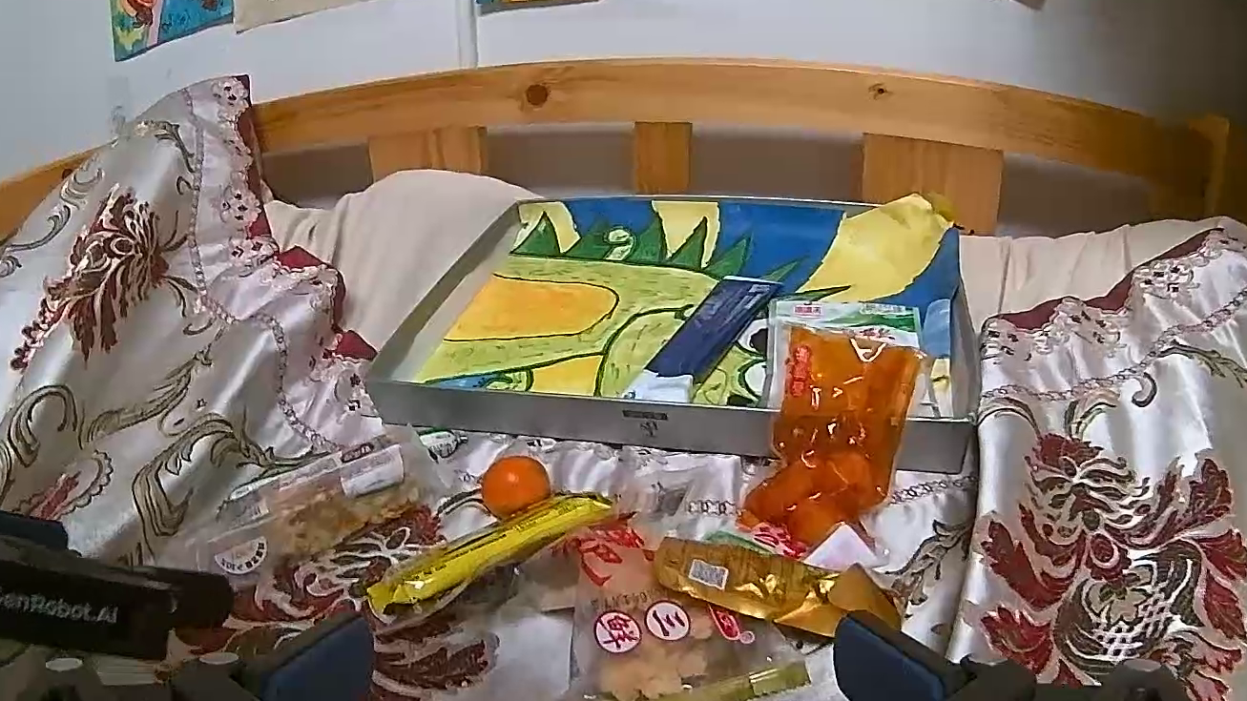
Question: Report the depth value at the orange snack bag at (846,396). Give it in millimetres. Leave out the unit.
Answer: 306

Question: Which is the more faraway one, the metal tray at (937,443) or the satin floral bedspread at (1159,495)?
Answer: metal tray

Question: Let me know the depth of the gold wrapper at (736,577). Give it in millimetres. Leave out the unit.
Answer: 250

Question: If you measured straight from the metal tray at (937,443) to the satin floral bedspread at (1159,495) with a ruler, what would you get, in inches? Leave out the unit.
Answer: 4.5

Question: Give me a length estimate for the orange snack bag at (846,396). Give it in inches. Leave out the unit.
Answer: 3.8

